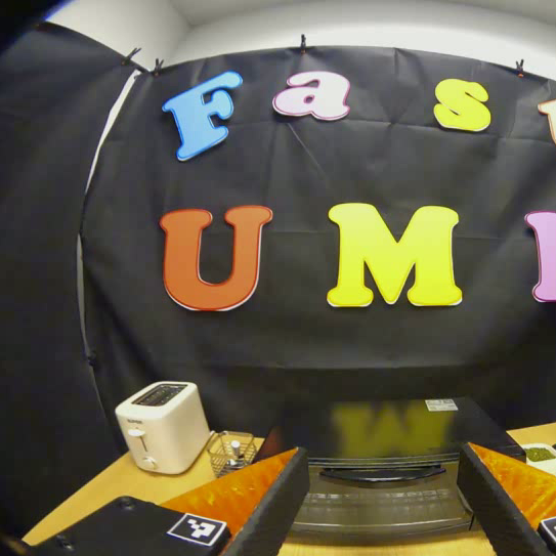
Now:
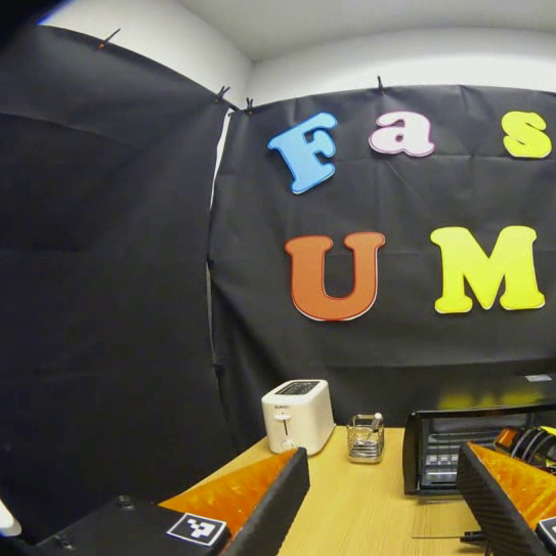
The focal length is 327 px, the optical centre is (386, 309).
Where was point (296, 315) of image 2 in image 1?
[168, 303]
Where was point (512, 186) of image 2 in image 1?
[436, 161]
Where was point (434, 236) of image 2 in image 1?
[333, 212]
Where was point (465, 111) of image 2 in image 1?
[394, 74]
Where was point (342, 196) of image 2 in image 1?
[231, 163]
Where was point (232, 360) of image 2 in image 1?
[106, 353]
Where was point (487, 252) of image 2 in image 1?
[396, 235]
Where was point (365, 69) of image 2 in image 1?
[300, 31]
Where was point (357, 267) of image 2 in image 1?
[238, 247]
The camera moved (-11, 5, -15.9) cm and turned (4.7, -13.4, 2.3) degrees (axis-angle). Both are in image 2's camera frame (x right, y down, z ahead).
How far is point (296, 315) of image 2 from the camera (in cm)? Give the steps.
Same point in image 1: (168, 303)
Lens distortion: too large to triangulate
Depth by eye: about 99.5 cm
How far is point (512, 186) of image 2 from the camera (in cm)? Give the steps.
Same point in image 1: (436, 161)
Lens distortion: too large to triangulate
Depth by eye: about 99.7 cm
